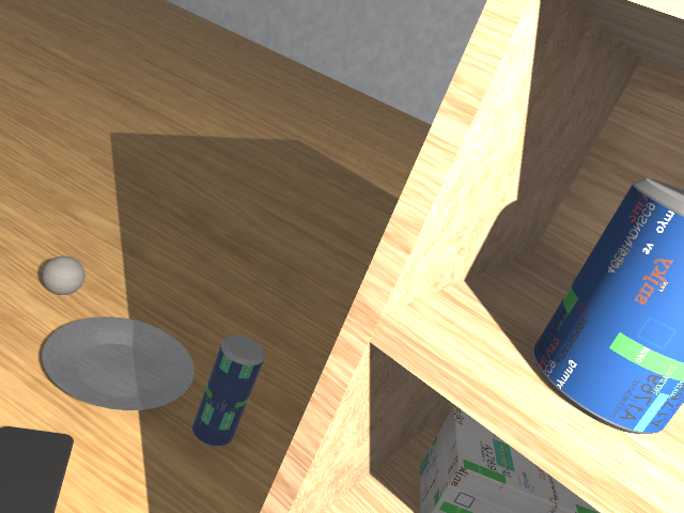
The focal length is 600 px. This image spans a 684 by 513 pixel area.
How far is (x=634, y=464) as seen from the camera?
0.273 m

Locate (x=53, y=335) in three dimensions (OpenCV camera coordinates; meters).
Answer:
(-0.368, 0.100, 0.772)

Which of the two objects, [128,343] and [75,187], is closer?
[128,343]

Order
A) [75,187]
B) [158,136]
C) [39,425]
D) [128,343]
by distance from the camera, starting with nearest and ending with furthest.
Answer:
[39,425] < [128,343] < [75,187] < [158,136]

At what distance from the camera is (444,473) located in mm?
448

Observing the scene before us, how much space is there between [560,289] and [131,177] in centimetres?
110.8

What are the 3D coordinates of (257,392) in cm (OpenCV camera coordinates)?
(-12.0, 19.2, 85.2)

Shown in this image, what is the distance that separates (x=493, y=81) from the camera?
26.5 cm

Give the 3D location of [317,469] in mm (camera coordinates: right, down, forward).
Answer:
(-15, 130, 368)

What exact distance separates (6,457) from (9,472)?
0.064 ft

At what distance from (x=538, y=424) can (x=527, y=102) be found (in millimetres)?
162

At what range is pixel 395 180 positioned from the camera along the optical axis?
2.197m

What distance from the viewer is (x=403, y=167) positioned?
2422mm

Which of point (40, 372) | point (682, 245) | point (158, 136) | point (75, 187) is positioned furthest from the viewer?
point (158, 136)

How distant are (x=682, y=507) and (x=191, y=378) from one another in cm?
64.1

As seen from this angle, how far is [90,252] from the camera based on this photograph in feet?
3.321

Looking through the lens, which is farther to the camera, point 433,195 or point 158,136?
point 158,136

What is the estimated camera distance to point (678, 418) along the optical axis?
33.3 centimetres

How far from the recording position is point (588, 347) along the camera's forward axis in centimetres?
29.1

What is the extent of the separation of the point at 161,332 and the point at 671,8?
0.768m

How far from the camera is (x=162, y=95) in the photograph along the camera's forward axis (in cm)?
203.7

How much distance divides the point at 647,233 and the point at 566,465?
11.0 cm
